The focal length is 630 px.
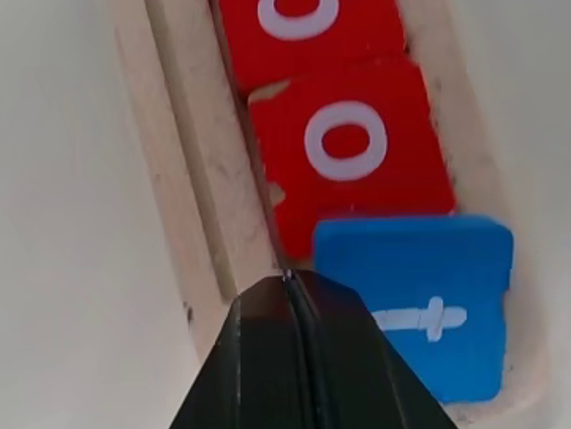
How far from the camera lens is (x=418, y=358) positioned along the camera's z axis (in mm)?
100

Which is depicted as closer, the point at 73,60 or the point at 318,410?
the point at 318,410

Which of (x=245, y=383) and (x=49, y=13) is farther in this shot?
(x=49, y=13)

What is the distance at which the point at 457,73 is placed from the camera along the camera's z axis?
11.7 cm

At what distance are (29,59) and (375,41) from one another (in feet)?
0.213

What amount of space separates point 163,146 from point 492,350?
6.6 centimetres

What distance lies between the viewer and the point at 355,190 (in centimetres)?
10.5

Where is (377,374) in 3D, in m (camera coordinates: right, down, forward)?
(0.010, 0.017, 0.068)

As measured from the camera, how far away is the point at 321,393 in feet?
0.212

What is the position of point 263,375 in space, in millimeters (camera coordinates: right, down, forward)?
(-2, 17, 66)

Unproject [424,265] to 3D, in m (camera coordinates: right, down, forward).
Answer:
(0.022, 0.008, 0.100)

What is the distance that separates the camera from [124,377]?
0.377ft

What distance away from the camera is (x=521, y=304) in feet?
0.378

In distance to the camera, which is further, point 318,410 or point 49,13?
point 49,13

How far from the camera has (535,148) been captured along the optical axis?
11.8 centimetres

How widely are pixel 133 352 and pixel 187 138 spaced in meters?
0.041

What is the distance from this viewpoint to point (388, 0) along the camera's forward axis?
0.358 ft

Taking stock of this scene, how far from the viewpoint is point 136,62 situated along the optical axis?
0.369ft

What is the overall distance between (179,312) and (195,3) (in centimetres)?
5.6

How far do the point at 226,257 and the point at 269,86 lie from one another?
3.0 centimetres

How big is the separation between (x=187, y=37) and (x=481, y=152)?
0.188ft
